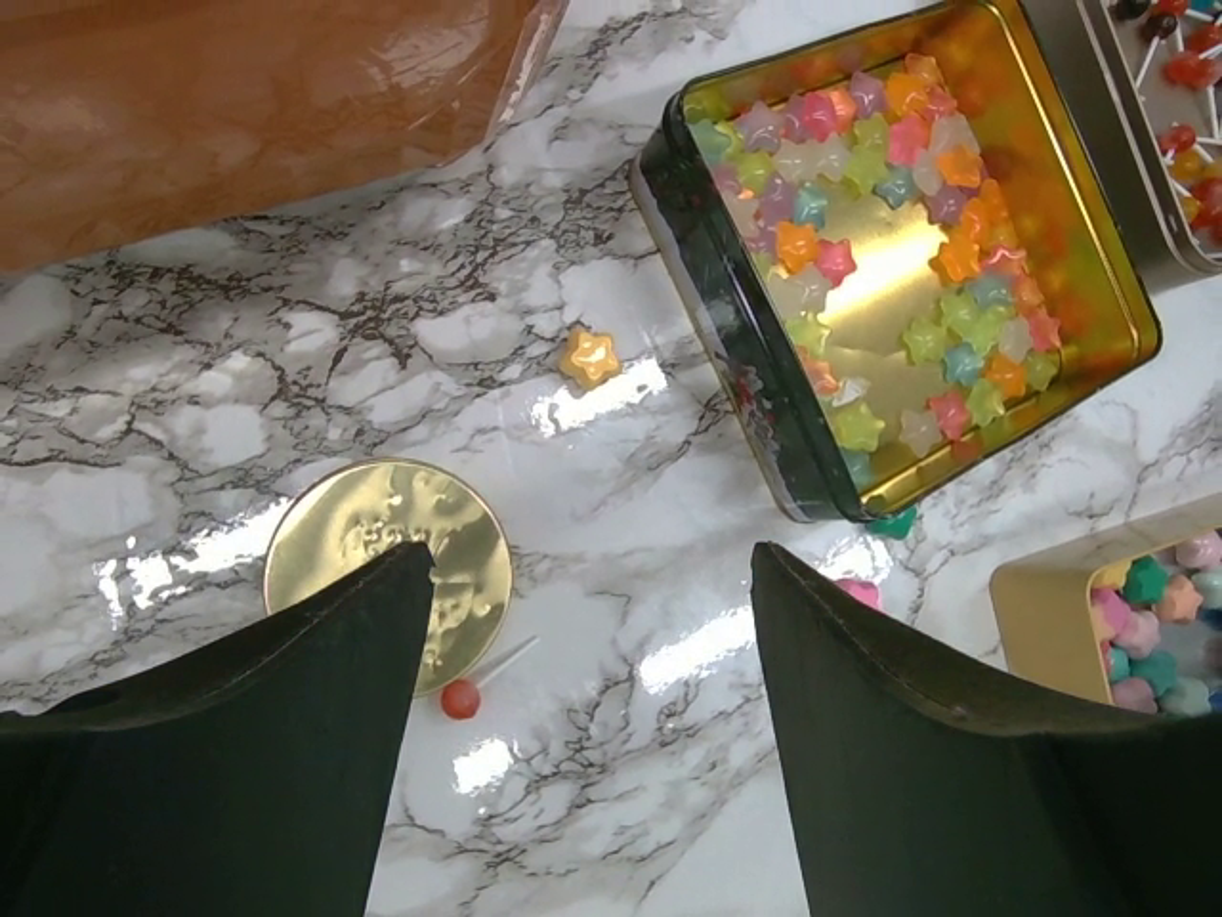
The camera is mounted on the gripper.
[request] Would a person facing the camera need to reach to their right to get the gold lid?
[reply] Yes
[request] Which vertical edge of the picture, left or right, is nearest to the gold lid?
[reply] Left
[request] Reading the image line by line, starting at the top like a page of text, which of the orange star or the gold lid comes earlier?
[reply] The orange star
